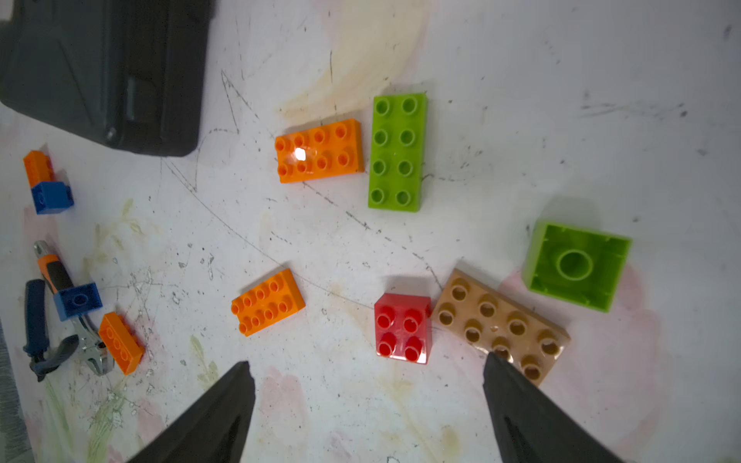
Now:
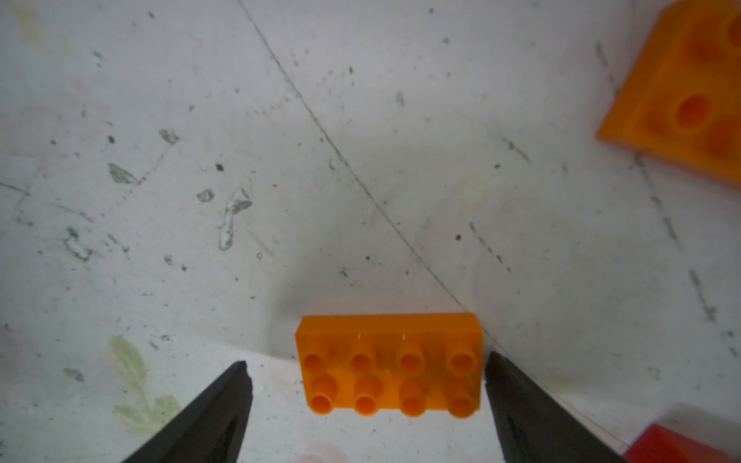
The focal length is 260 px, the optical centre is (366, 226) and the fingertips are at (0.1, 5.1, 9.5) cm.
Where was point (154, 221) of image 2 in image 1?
[191, 277]
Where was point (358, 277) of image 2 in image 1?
[249, 270]
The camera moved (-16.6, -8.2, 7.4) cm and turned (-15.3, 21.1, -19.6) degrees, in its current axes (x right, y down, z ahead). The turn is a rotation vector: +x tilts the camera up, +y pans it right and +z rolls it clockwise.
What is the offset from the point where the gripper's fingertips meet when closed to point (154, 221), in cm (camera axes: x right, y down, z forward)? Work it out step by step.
Same point in image 1: (191, 277)
Lens distortion: small
Corrected for the turn = (191, 277) rotated by (15.3, -21.1, 19.6) degrees = (-8, 102)
Disparity in x = -8 − 154 = -162 px
Pixels from centre = -8 − 366 = -374 px
Depth = (focal length × move right − pixels from centre × move ahead) ÷ disparity = (260 × (-16.6) − (-374) × 7.4) ÷ (-162) = (-4316 − (-2767.6)) ÷ (-162) = -1548.4 ÷ (-162) = 9.6 cm
Right of the camera = (x − centre x) × depth ÷ focal length = (154 − 366) × 9.6 ÷ 260 = -7.8 cm
Down from the camera = (y − centre y) × depth ÷ focal length = (221 − 226) × 9.6 ÷ 260 = -0.2 cm
Offset = (right, down, depth) − fingertips = (-7.8, -0.2, 9.6) − (0.1, 5.1, 9.5) = (-7.9, -5.3, 0.1) cm
Between the fingers? no
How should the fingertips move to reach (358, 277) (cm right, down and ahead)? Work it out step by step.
Same point in image 1: (249, 270)
Lens distortion: small
Corrected for the turn = (249, 270) rotated by (15.3, -21.1, 19.6) degrees = (104, 128)
Disparity in x = 104 − 358 = -254 px
Pixels from centre = 104 − 366 = -262 px
Depth = (focal length × move right − pixels from centre × move ahead) ÷ disparity = (260 × (-16.6) − (-262) × 7.4) ÷ (-254) = (-4316 − (-1938.8)) ÷ (-254) = -2377.2 ÷ (-254) = 9.4 cm
Right of the camera = (x − centre x) × depth ÷ focal length = (358 − 366) × 9.4 ÷ 260 = -0.3 cm
Down from the camera = (y − centre y) × depth ÷ focal length = (277 − 226) × 9.4 ÷ 260 = 1.8 cm
Offset = (right, down, depth) − fingertips = (-0.3, 1.8, 9.4) − (0.1, 5.1, 9.5) = (-0.4, -3.3, -0.1) cm
Between the fingers? no
